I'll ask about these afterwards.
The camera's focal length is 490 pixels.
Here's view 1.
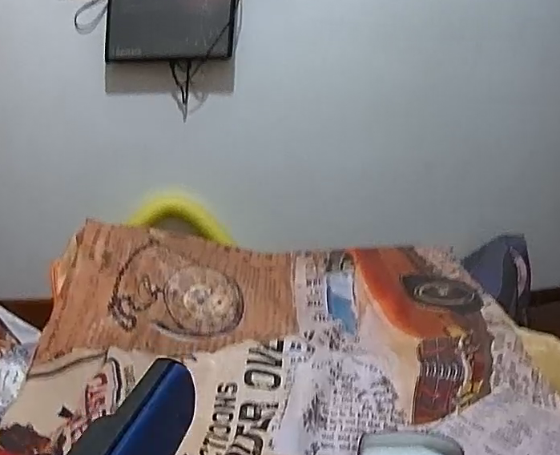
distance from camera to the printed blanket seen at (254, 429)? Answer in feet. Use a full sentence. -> Measured from the camera, the printed blanket seen at (254, 429) is 1.5 feet away.
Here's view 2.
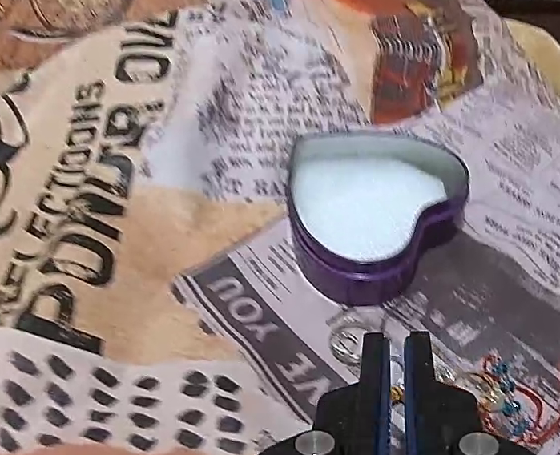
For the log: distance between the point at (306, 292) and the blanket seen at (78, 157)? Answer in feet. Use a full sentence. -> From the point at (306, 292) to the blanket seen at (78, 157) it is 0.6 feet.
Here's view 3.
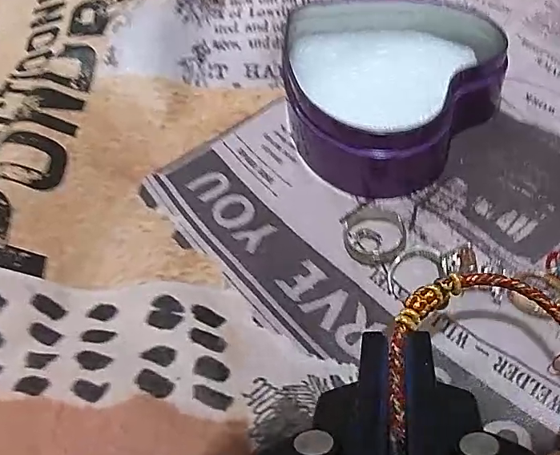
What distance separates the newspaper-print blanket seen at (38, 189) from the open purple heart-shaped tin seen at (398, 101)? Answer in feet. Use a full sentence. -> The segment joining the newspaper-print blanket seen at (38, 189) and the open purple heart-shaped tin seen at (398, 101) has a length of 0.5 feet.
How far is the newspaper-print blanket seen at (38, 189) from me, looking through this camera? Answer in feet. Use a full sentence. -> The newspaper-print blanket seen at (38, 189) appears at a camera distance of 0.5 feet.
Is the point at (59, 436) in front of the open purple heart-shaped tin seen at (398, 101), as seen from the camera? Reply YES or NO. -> YES
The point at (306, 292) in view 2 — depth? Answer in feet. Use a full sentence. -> The camera sees the point at (306, 292) in view 2 at a depth of 0.8 feet.
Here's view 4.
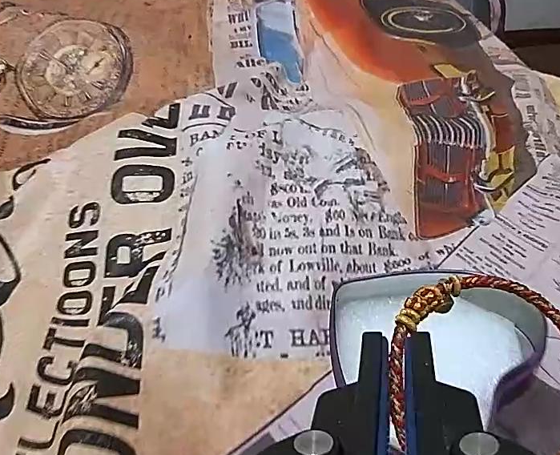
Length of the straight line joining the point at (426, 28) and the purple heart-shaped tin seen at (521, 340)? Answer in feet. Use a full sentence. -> distance from the point at (426, 28) to the purple heart-shaped tin seen at (521, 340) is roughly 1.5 feet
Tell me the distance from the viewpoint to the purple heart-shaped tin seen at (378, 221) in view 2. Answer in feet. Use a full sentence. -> From where the picture was taken, the purple heart-shaped tin seen at (378, 221) in view 2 is about 0.8 feet away.
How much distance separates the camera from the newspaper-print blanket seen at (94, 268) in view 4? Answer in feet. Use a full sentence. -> Relative to the camera, the newspaper-print blanket seen at (94, 268) in view 4 sits at a depth of 0.9 feet.
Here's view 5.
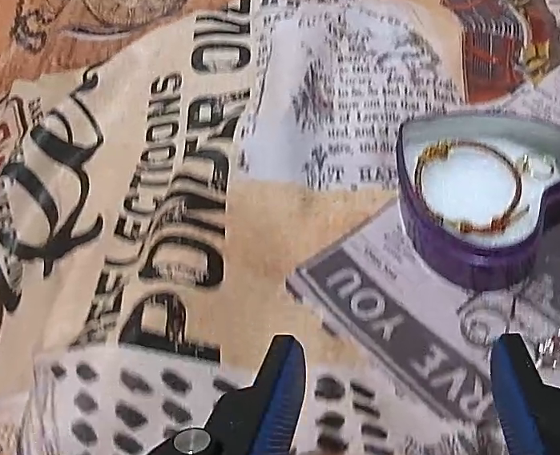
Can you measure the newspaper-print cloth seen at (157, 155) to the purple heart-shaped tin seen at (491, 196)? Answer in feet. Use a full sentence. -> The Euclidean distance from the newspaper-print cloth seen at (157, 155) to the purple heart-shaped tin seen at (491, 196) measures 0.6 feet.
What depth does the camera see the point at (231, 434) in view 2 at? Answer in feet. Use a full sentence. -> The depth of the point at (231, 434) in view 2 is 0.6 feet.
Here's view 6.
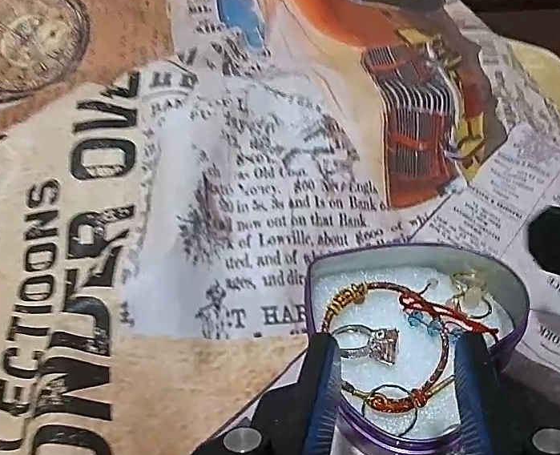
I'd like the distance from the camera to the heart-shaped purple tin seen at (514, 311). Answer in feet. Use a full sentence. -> From the lens, the heart-shaped purple tin seen at (514, 311) is about 0.6 feet away.
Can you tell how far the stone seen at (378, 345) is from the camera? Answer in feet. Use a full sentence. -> The stone seen at (378, 345) has a depth from the camera of 0.7 feet.
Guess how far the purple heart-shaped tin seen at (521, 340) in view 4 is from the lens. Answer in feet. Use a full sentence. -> The image puts the purple heart-shaped tin seen at (521, 340) in view 4 at a depth of 0.6 feet.
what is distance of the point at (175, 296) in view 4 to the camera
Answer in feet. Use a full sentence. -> From the lens, the point at (175, 296) in view 4 is about 0.8 feet away.
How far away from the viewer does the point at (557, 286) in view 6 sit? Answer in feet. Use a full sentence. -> From the lens, the point at (557, 286) in view 6 is about 0.7 feet away.
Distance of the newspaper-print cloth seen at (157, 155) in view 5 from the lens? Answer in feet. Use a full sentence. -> The distance between the camera and the newspaper-print cloth seen at (157, 155) in view 5 comes out to 1.0 feet.
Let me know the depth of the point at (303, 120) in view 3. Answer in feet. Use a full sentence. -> The distance from the camera to the point at (303, 120) in view 3 is 0.6 feet.
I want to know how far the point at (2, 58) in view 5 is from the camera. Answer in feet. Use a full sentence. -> Looking through the camera, the point at (2, 58) in view 5 is about 1.5 feet away.
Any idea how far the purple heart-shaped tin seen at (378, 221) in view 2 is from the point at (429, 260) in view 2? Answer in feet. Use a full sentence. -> The segment joining the purple heart-shaped tin seen at (378, 221) in view 2 and the point at (429, 260) in view 2 has a length of 0.1 feet.
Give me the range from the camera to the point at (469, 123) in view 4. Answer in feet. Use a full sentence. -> The camera depth at the point at (469, 123) in view 4 is 1.2 feet.
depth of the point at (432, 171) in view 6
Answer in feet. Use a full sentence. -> The z-distance from the camera to the point at (432, 171) in view 6 is 1.0 feet.
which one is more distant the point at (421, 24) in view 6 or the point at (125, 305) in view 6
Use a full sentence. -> Measured from the camera, the farther of the point at (421, 24) in view 6 and the point at (125, 305) in view 6 is the point at (421, 24) in view 6.
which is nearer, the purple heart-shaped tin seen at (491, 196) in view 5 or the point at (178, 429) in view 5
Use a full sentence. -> Of the purple heart-shaped tin seen at (491, 196) in view 5 and the point at (178, 429) in view 5, the lower depth value goes to the point at (178, 429) in view 5.
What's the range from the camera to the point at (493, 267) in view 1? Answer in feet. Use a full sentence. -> From where the picture was taken, the point at (493, 267) in view 1 is about 5.1 feet away.
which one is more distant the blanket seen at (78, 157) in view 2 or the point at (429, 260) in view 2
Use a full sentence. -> Seen from the camera, of the blanket seen at (78, 157) in view 2 and the point at (429, 260) in view 2 the further one is the blanket seen at (78, 157) in view 2.
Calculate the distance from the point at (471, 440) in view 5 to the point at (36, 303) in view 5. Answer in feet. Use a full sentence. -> A straight line from the point at (471, 440) in view 5 to the point at (36, 303) in view 5 would be 0.7 feet long.
